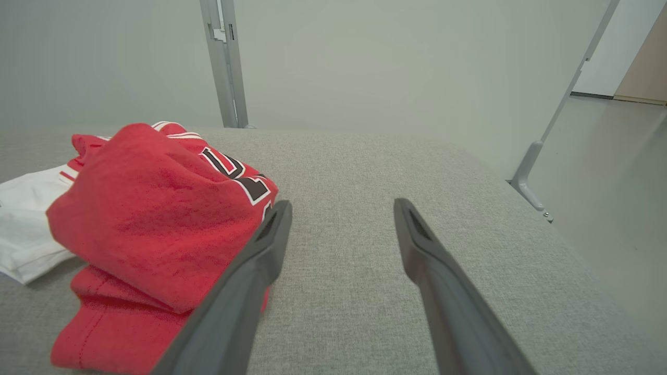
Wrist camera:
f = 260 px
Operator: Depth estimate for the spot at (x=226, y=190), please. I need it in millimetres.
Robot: 170 millimetres.
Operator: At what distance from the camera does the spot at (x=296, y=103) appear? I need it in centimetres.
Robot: 74.3 centimetres.
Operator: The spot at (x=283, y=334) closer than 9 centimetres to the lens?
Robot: No.
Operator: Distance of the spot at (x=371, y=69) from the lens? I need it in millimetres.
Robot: 699 millimetres.
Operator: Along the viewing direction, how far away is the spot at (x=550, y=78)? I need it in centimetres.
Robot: 73.4 centimetres.
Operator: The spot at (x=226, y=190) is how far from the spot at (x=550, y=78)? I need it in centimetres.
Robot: 96.2 centimetres.
